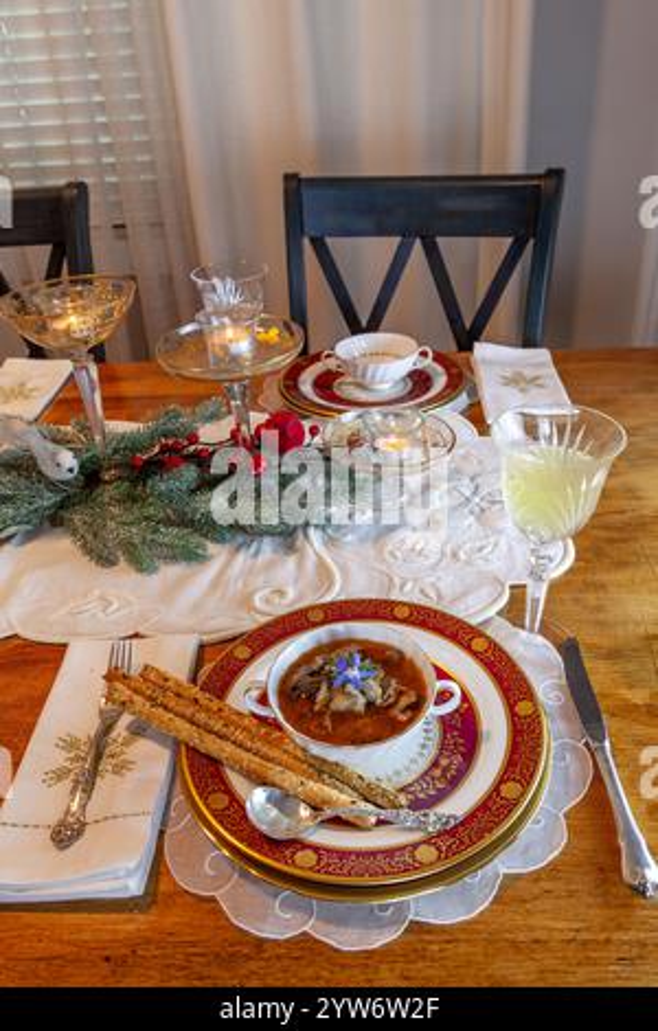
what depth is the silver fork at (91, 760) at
102.5 cm
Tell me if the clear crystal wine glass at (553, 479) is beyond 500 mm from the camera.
yes
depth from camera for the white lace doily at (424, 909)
91.5 cm
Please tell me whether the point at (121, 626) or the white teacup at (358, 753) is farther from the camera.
the point at (121, 626)
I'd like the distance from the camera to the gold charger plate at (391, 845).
92.5 cm
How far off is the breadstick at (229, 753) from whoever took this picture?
99.2 cm
